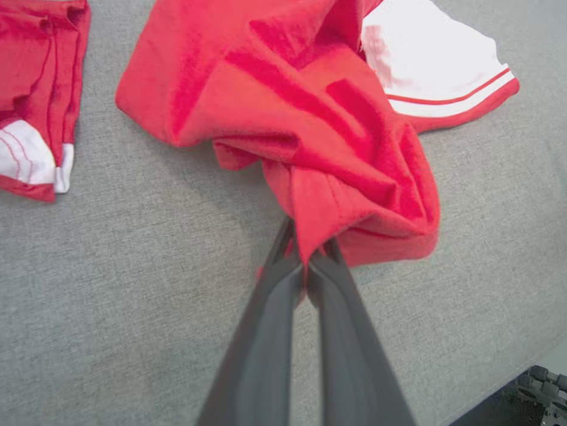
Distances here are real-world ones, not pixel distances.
dist point (408, 99) to point (449, 264)	0.13 metres
point (465, 292) camera depth	0.22 metres
viewer distance to point (408, 99)	0.21 metres
